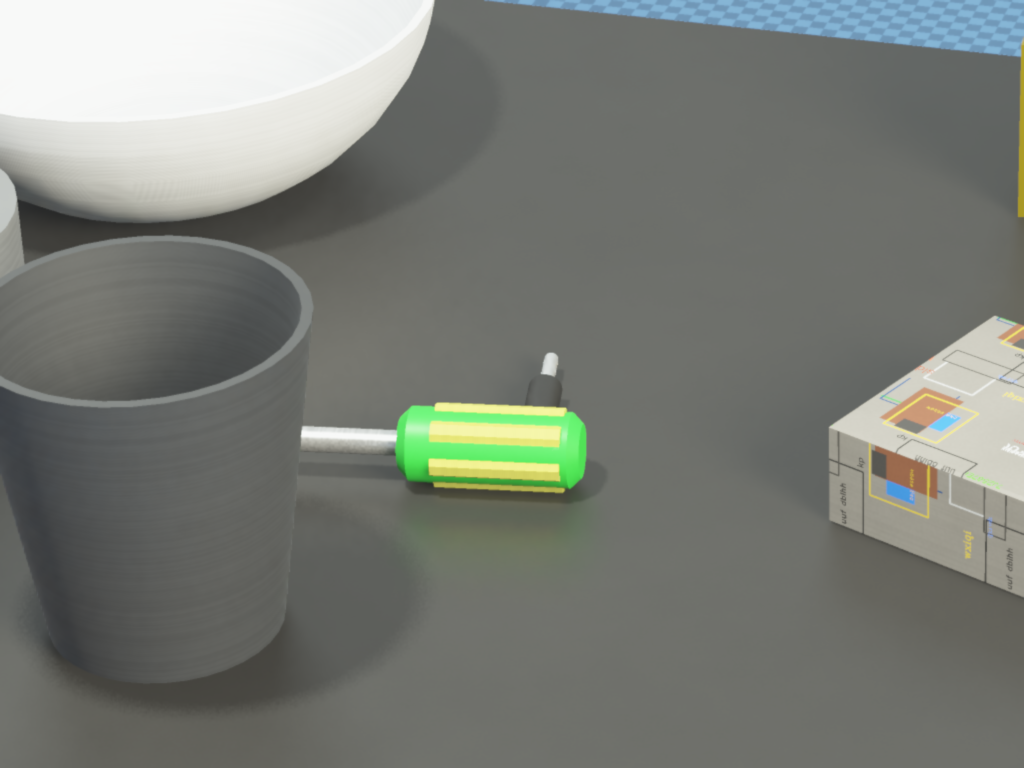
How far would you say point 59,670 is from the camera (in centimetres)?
107.9

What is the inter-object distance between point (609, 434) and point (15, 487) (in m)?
0.196

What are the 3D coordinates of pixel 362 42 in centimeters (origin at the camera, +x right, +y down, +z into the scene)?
(-4.9, -11.2, 134.7)

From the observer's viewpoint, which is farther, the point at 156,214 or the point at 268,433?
the point at 156,214

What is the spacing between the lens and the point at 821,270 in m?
1.251

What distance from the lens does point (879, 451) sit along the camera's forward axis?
43.38 inches

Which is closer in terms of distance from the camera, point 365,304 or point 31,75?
point 365,304

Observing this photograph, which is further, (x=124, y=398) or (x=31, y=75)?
(x=31, y=75)

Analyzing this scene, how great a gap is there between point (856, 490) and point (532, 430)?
9.1 cm

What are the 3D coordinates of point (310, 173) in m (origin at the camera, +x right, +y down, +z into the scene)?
(-0.063, -0.065, 1.282)

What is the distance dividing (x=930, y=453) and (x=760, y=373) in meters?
0.112

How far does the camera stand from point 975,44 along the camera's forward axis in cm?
283.2

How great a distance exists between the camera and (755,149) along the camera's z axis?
1.324m

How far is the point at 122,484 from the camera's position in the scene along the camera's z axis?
3.381 ft

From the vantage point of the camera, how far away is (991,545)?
3.570ft

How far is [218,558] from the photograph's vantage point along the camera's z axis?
105.2 cm
